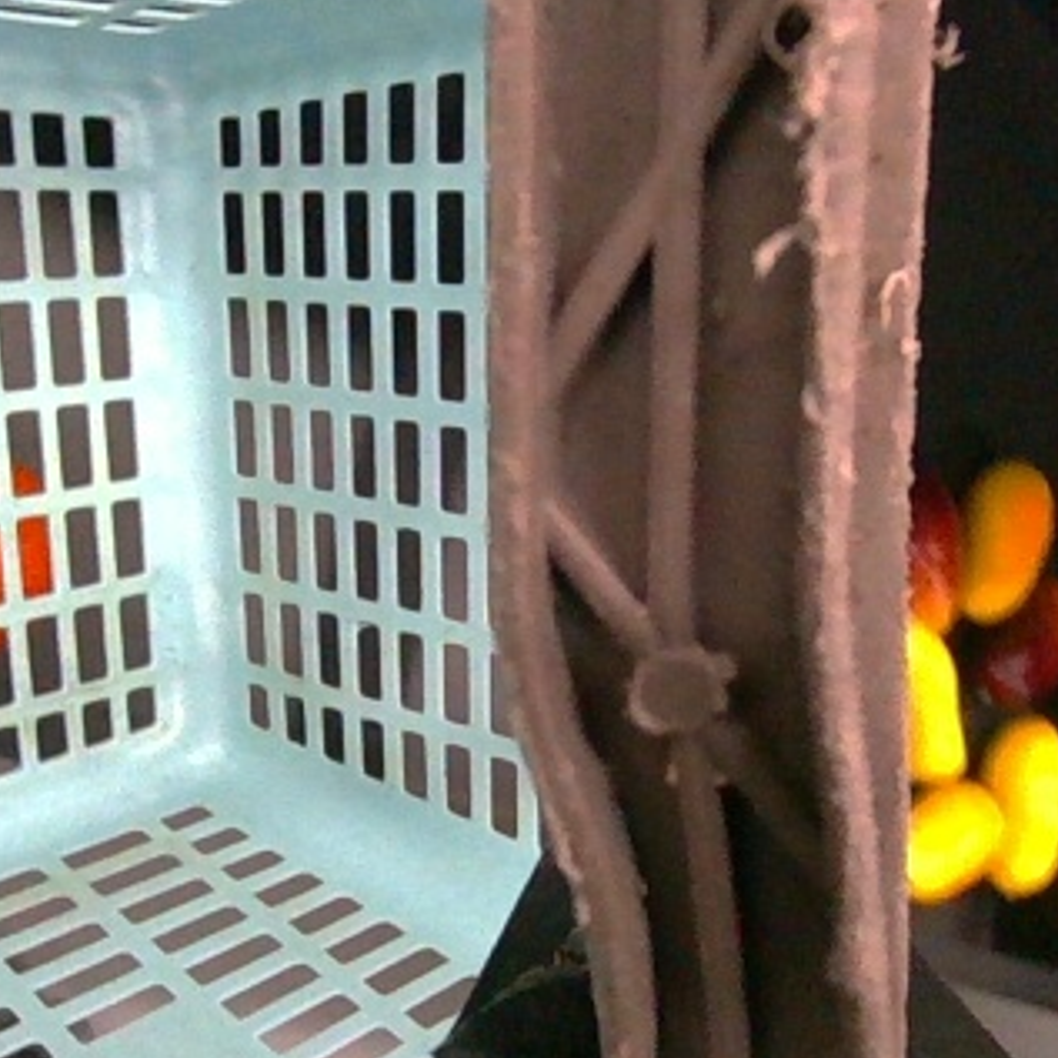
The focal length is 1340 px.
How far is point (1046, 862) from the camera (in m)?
1.033
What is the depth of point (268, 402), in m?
0.351
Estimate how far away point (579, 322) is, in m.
0.071
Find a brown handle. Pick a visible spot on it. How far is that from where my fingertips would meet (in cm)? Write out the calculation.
Where the fingertips would meet: at (672, 849), depth ≈ 10.2 cm
Brown handle: at (712, 418), depth ≈ 7.2 cm
Forward = object depth − fingertip depth = 7.2 − 10.2 = -3.0 cm
Right of the fingertips ≈ 0.0 cm
Down from the fingertips ≈ -2.9 cm
Total distance = √(forward² + right² + down²) = √((-3.0)² + 0.0² + (-2.9)²) = 4.2 cm
